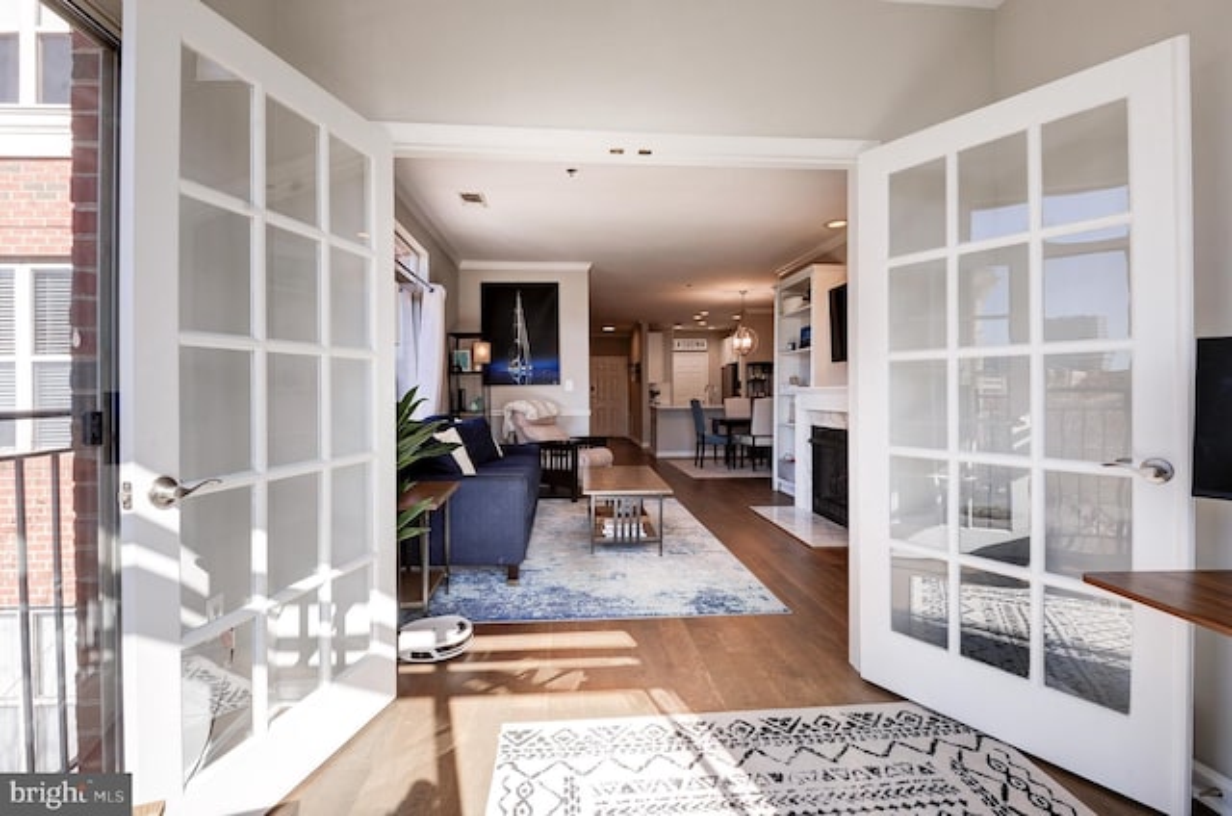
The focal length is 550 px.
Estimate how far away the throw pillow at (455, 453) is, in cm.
370.3
